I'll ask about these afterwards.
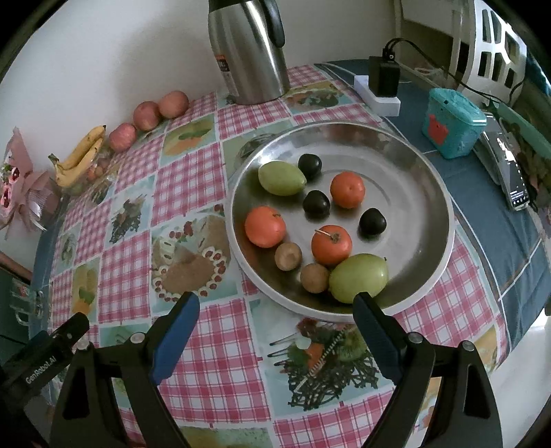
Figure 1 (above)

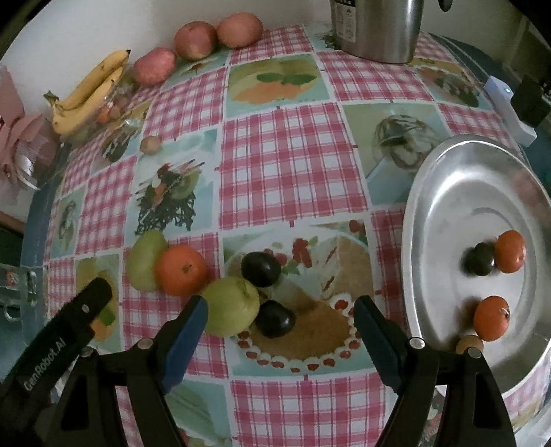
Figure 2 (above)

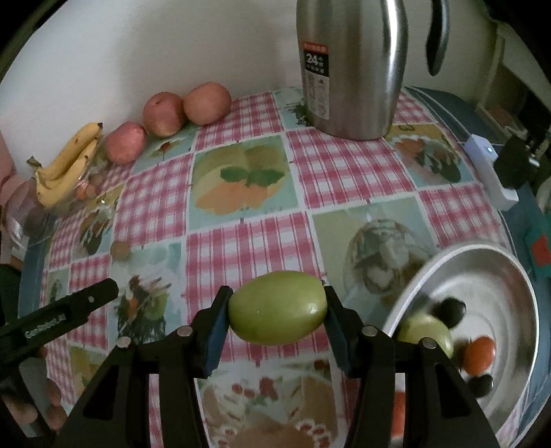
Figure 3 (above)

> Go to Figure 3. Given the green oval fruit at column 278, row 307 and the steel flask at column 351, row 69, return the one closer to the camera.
The green oval fruit
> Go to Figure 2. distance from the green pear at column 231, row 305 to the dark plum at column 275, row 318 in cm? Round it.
3 cm
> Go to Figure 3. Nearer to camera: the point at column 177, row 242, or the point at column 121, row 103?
The point at column 177, row 242
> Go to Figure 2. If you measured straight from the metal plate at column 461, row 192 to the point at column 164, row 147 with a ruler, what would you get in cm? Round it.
32 cm
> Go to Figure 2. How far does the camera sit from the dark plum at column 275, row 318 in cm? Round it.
14 cm
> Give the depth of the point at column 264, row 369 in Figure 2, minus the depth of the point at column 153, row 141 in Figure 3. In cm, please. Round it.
-16 cm
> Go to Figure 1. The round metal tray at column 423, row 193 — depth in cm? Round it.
19 cm
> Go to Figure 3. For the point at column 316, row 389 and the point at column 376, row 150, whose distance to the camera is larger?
The point at column 376, row 150
